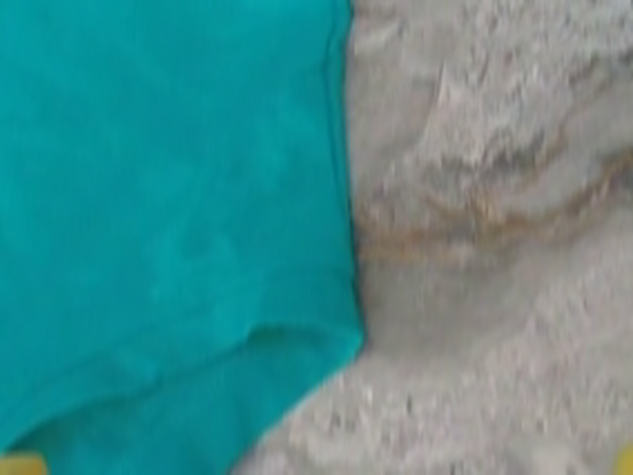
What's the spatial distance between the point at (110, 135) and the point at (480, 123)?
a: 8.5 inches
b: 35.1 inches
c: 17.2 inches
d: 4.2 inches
d
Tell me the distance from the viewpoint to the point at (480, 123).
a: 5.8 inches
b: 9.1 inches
b
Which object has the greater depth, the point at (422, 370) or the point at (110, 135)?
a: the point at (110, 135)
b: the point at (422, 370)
a
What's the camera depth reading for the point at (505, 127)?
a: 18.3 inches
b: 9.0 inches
b
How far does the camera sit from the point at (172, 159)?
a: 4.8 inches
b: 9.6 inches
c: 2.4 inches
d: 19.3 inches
b
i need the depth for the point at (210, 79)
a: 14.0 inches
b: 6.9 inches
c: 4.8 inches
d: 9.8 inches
d
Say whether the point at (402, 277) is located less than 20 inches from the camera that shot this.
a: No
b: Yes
b
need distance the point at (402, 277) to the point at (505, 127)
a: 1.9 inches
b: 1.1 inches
a
